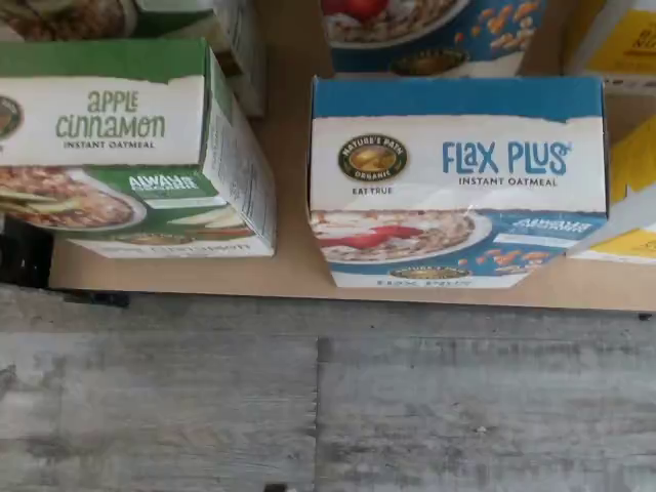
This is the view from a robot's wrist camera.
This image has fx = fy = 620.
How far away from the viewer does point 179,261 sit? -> approximately 467 millimeters
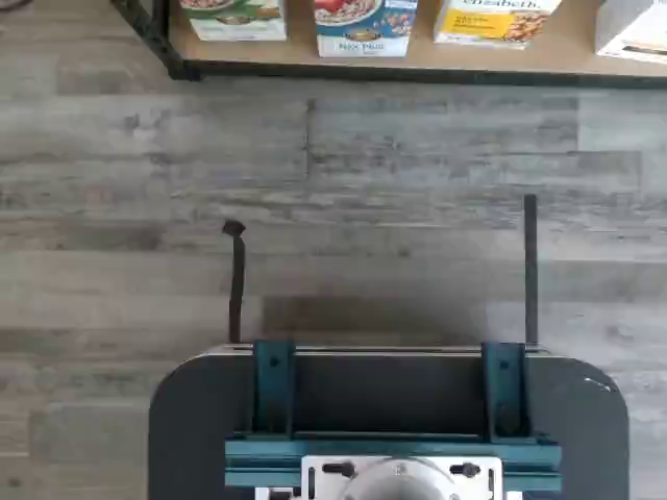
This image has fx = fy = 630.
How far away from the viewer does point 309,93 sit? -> approximately 1003 millimeters
